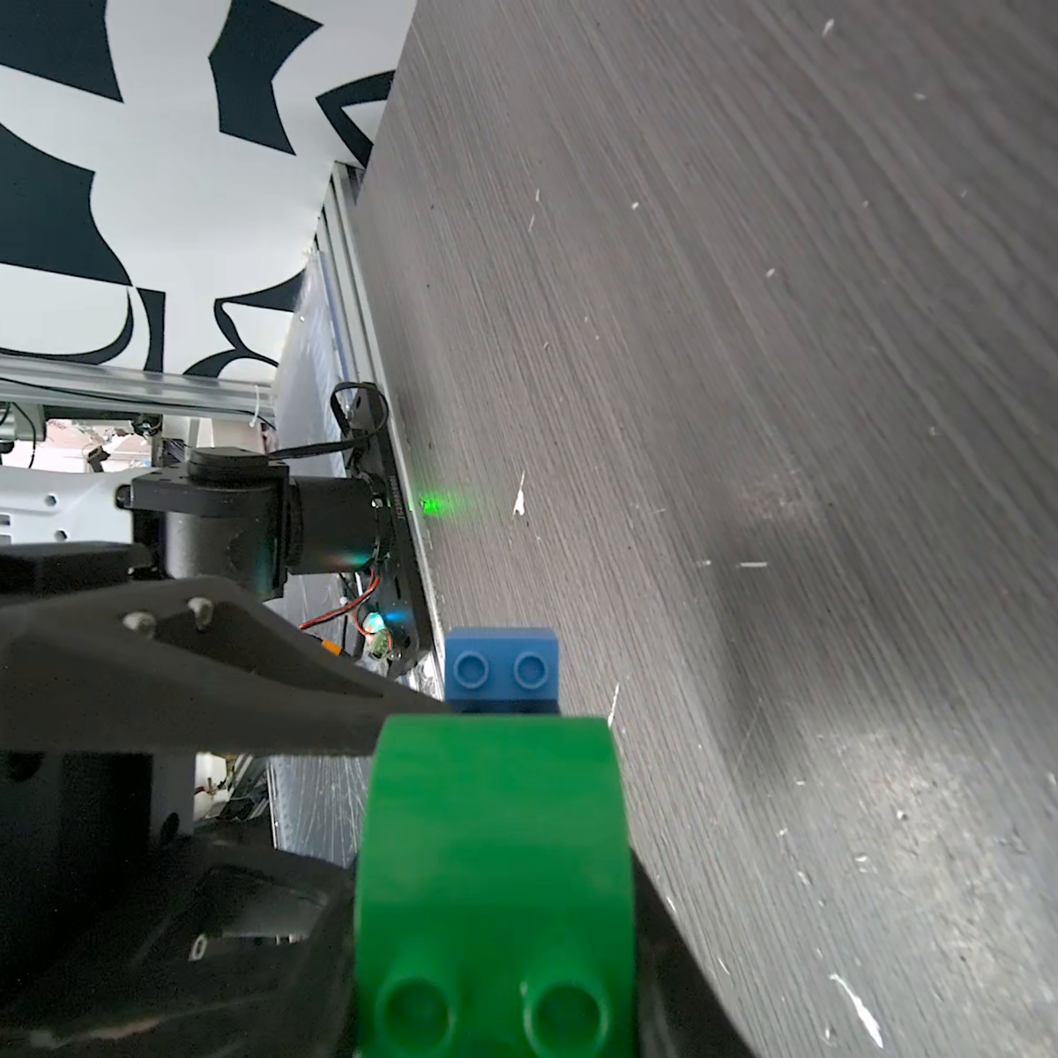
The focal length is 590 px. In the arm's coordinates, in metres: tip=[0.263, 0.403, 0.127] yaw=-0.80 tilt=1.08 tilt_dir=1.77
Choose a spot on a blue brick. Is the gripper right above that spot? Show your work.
Blue brick: pixel (498, 663)
Where the gripper would land: (865, 755)
Offset right in the picture ≈ -0.054 m
Offset up in the picture ≈ 0.020 m
Picture right, in the arm's axes = (cos(yaw), sin(yaw)) = (cos(-0.80), sin(-0.80)) = (0.697, -0.717)
Picture up, in the arm's axes = (-sin(yaw), cos(yaw)) = (0.717, 0.697)
Move = offset right × picture right + offset up × picture up = -0.054 × (0.697, -0.717) + 0.020 × (0.717, 0.697) = (-0.023, 0.053) m
Goal = tip + move = (0.263, 0.403) + (-0.023, 0.053) = (0.240, 0.456) m
Distance to move = √((-0.023)² + 0.053²) = 0.058 m
Lined up (within 0.02 m)? 0.058 ≥ 0.02, so no
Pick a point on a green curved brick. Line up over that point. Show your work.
Green curved brick: pixel (493, 887)
Where the gripper would land: (865, 755)
Offset right in the picture ≈ 0.023 m, ignoring height (the point only appears left of the landing spot because of the viewpoint)
Offset up in the picture ≈ 0.012 m, ignoring height (the point only appears below the landing spot because of the viewpoint)
Picture right, in the arm's axes = (cos(yaw), sin(yaw)) = (cos(-0.80), sin(-0.80)) = (0.697, -0.717)
Picture up, in the arm's axes = (-sin(yaw), cos(yaw)) = (0.717, 0.697)
Move = offset right × picture right + offset up × picture up = 0.023 × (0.697, -0.717) + 0.012 × (0.717, 0.697) = (0.025, -0.008) m
Goal = tip + move = (0.263, 0.403) + (0.025, -0.008) = (0.288, 0.395) m
Distance to move = √(0.025² + (-0.008)²) = 0.026 m
Lined up already (within 0.02 m)? 0.026 ≥ 0.02, so no
